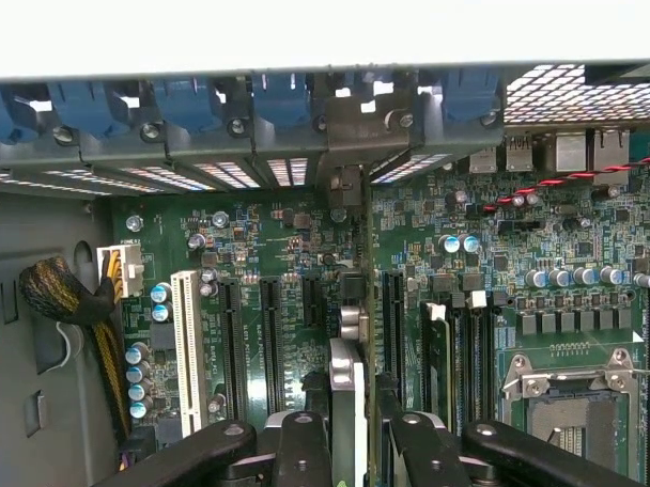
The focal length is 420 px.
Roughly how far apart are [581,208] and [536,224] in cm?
2.9

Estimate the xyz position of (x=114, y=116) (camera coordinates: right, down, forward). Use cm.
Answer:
(-4.6, -2.8, 9.1)

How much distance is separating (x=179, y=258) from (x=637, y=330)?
0.248 meters

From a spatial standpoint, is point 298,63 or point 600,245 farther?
point 600,245

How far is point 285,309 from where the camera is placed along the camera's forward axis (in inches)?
8.47

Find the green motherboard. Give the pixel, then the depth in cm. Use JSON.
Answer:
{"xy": [275, 245], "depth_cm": 21.4}

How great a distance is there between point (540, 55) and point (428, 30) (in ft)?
0.058

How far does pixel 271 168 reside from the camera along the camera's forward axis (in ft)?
0.444

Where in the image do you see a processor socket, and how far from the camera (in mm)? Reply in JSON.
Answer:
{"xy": [568, 393], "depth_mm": 223}

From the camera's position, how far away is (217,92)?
3.80 inches

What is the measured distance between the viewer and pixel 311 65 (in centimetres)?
6.2

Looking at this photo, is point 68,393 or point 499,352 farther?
point 499,352

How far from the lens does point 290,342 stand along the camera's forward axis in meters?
0.216

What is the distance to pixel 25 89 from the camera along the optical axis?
0.300 ft

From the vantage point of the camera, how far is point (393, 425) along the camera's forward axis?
0.107 m

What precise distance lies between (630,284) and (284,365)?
0.191 metres

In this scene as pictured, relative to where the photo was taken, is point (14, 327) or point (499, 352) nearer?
point (14, 327)

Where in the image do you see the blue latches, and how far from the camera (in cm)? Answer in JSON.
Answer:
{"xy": [275, 99], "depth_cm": 9.0}

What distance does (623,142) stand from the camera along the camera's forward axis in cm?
19.1

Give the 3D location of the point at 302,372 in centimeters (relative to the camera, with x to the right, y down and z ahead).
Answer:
(-1.2, 6.7, 21.7)

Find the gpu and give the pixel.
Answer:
(347, 388)
